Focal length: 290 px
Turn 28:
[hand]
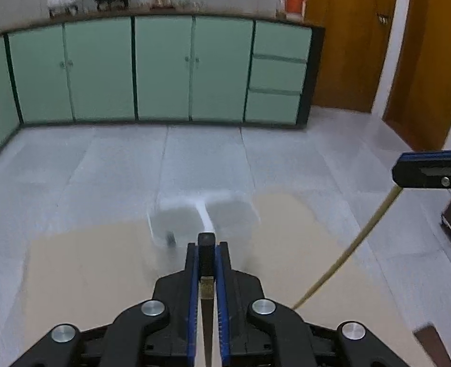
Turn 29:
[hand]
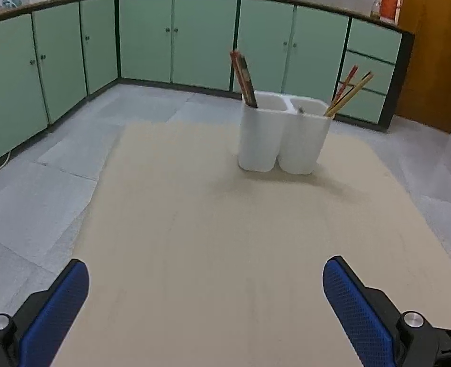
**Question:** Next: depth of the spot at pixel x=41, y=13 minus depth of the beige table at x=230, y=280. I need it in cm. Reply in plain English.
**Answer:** 81 centimeters farther.

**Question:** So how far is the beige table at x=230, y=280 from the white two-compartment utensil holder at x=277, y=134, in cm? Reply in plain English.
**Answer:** The distance is about 25 centimeters.

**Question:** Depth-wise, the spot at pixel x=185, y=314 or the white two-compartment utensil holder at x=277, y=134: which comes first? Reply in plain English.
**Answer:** The spot at pixel x=185, y=314 sits closer.

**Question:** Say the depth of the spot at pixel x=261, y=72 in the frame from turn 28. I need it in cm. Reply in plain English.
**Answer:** It's roughly 177 centimeters from the lens.

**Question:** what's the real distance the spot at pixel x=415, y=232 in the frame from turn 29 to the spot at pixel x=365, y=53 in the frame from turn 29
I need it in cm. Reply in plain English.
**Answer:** My estimate is 164 centimeters.

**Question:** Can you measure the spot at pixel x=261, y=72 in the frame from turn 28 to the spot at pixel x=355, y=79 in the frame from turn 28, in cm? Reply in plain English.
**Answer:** 118 centimeters or so.

